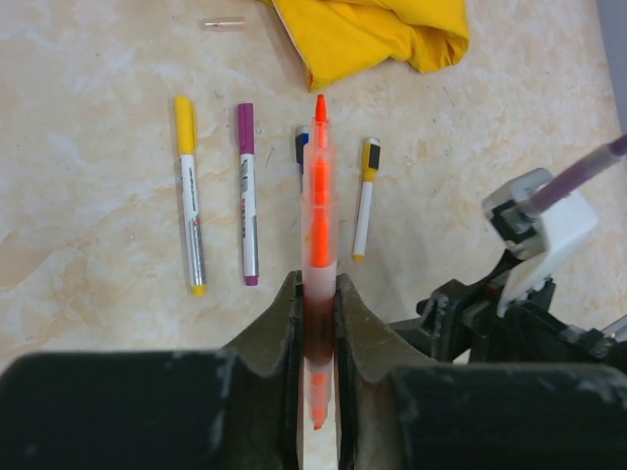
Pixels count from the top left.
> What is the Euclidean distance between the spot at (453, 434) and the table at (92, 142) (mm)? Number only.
287
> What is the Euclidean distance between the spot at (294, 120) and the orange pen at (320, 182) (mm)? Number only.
251
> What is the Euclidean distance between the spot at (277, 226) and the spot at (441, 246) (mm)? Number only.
180
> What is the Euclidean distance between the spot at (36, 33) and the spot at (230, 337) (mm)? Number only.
236
